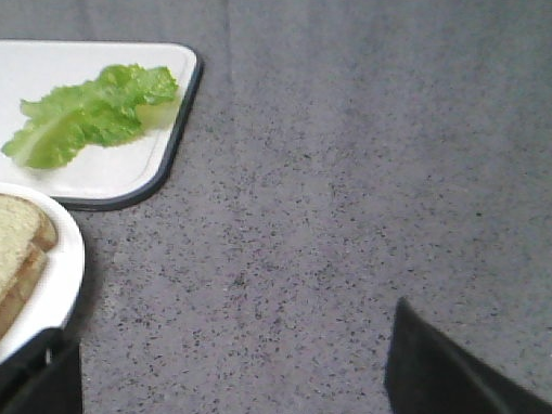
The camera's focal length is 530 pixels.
**Sweeping sideways from the photo's centre, which direction gets you to the edge without ever passing the green lettuce at [91, 113], right or left?**
Right.

**To push the plate at [51, 302] off the farther of the photo's left and right edges, which side of it do I poke, left or right?**
Left.

